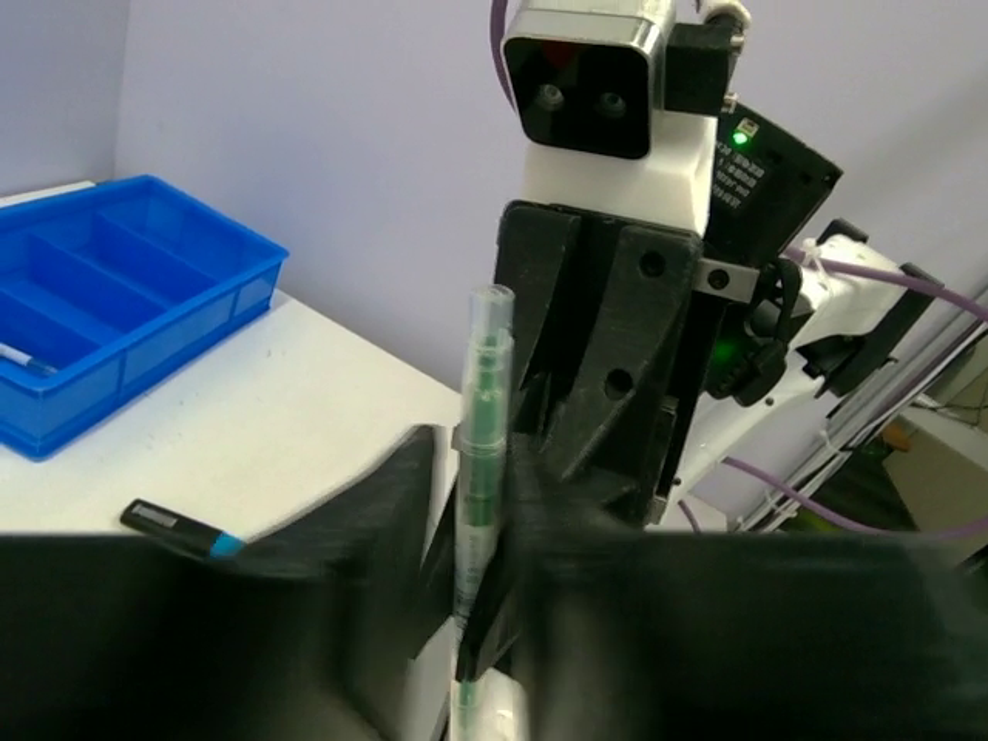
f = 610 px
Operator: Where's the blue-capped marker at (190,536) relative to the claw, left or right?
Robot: Left
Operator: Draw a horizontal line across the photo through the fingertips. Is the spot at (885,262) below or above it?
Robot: Above
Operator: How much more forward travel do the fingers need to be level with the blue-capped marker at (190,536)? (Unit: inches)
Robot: 4.6 inches
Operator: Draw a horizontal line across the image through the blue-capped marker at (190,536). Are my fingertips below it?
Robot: No
